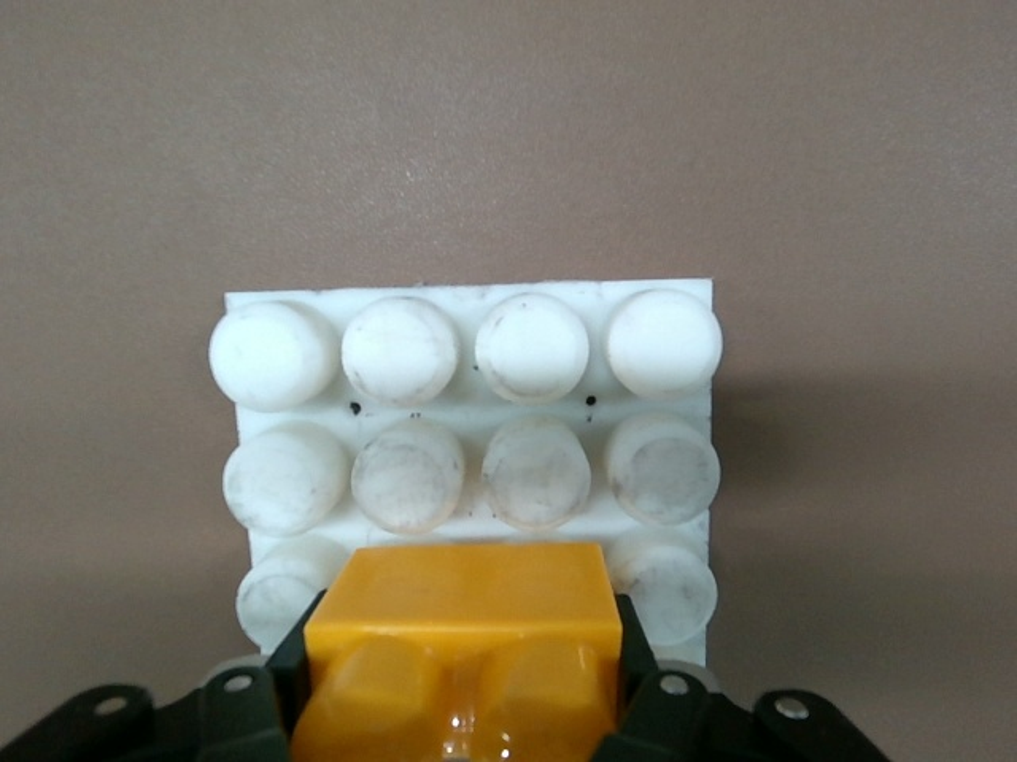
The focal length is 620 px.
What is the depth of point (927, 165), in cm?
15.9
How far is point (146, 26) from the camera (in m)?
0.153
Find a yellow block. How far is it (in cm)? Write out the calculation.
Pixel: (467, 651)
Opposite edges: (307, 652), (618, 652)
Span in pixels = 618 - 307 = 311 px
True span: about 6.1 cm
Distance = focal length * true span / span in pixels = 620 * 6.1 / 311 = 12.2 cm
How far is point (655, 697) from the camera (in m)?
0.108
